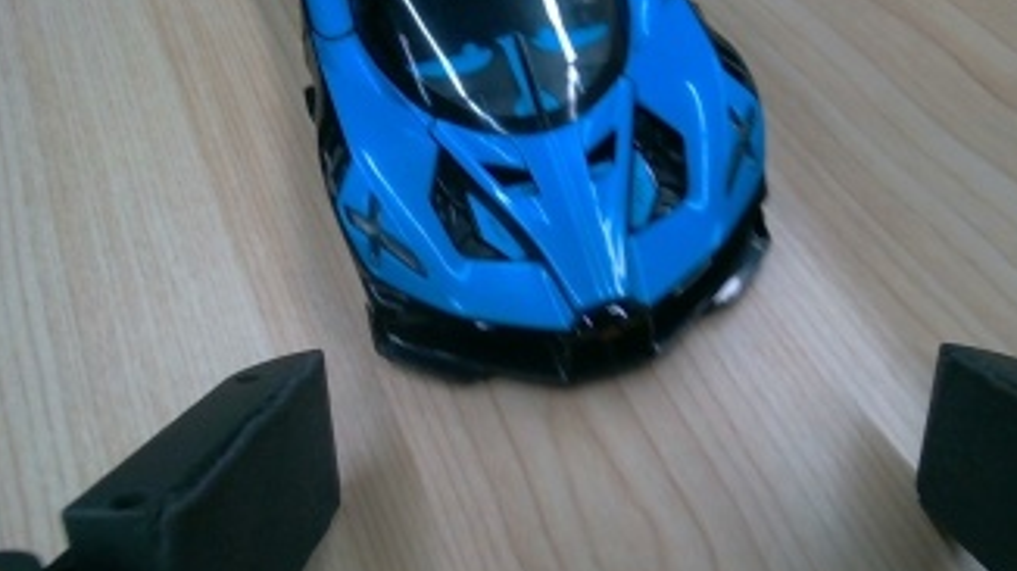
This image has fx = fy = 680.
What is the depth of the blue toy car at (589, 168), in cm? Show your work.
Real size ~ 6.7 cm
Endpoints: (322, 168), (762, 168)
Apparent size = 762 - 322 = 440 px
Distance = focal length * real size / apparent size = 680 * 6.7 / 440 = 10.4 cm
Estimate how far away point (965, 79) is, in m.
0.14
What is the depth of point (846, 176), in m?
0.13
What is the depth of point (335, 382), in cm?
10.8
